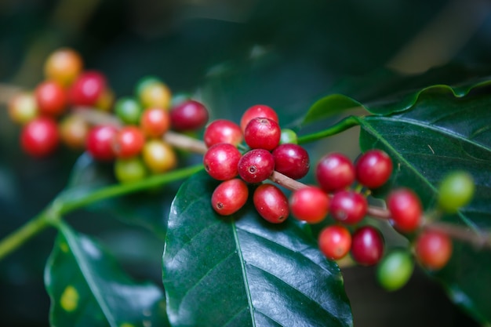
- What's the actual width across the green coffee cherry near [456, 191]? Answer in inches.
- 0.4 in
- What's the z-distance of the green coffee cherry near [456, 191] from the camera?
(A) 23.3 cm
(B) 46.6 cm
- A
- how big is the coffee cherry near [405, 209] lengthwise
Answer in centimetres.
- 1.5 cm
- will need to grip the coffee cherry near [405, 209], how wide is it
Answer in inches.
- 0.4 in
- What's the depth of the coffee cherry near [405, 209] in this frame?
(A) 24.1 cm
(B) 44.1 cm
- A
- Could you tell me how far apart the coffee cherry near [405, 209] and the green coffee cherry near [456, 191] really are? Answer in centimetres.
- 1.8 cm
